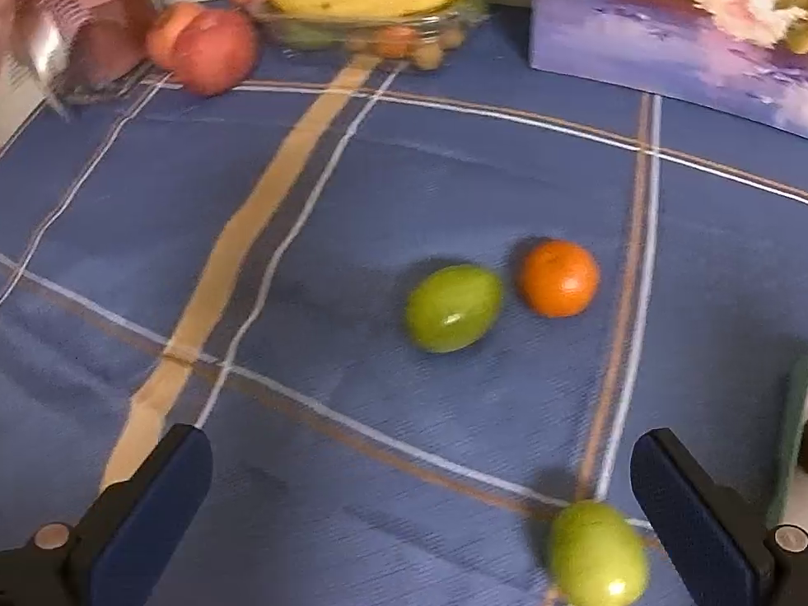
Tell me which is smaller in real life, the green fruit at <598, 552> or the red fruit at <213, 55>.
green fruit
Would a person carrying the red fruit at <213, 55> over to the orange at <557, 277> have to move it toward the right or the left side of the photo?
right
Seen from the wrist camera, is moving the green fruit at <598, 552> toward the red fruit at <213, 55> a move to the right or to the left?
left
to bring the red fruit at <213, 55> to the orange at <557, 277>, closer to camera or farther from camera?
closer
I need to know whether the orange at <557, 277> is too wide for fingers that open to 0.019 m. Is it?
yes
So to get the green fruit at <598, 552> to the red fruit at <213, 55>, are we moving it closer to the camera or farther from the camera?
farther
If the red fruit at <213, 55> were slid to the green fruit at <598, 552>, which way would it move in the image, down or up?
down
